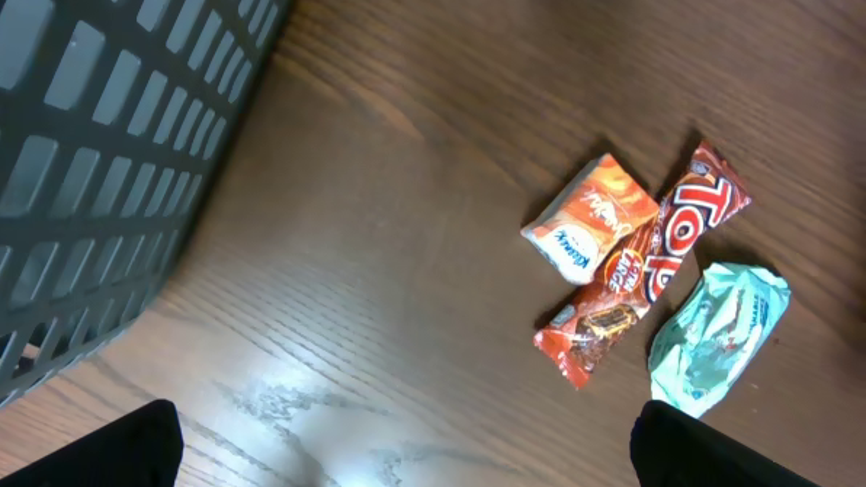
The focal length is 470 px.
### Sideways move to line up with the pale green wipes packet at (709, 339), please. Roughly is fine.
20 cm right.

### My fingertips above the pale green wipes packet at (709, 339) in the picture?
No.

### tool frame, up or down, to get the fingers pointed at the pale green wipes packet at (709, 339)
Down.

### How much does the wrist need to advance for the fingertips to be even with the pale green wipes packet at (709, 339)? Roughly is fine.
18 cm.

